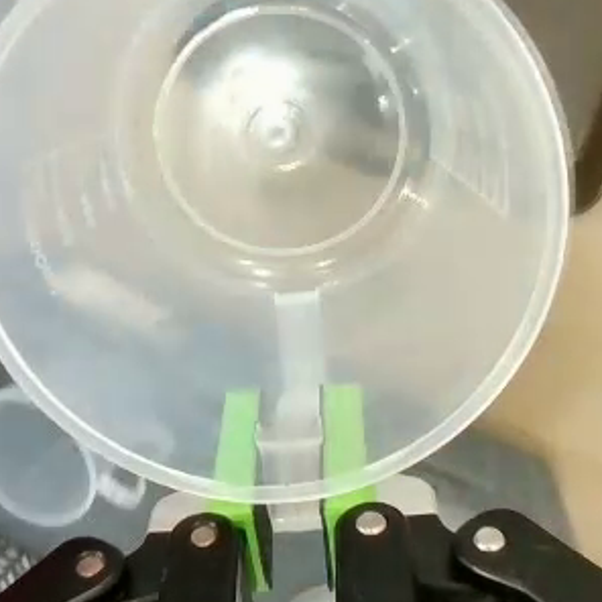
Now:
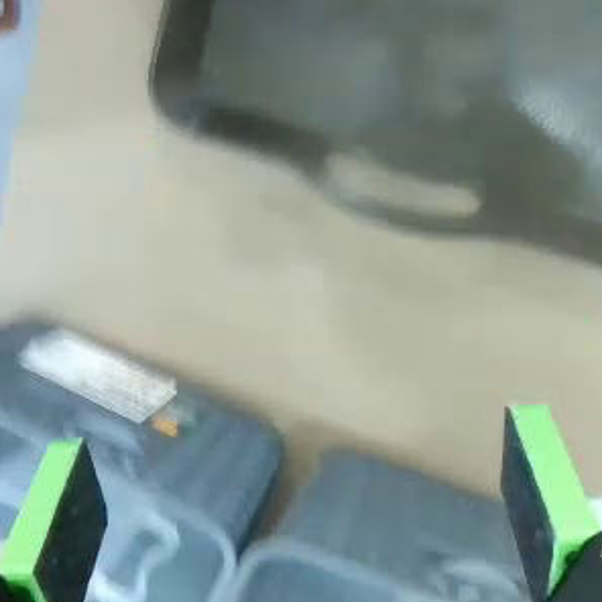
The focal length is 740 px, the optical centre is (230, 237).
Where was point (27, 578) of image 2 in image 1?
on the gripper
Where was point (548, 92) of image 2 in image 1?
hidden
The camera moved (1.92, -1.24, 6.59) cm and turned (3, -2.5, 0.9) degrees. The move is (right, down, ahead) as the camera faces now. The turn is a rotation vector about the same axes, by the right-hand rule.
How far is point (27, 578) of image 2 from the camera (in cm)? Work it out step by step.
Same point in image 1: it moves with the camera, so can't triangulate
Depth by eye ≈ 9.9 cm
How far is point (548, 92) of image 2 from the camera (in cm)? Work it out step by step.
Same point in image 1: hidden, so can't triangulate
Depth by eye ≈ 34.7 cm
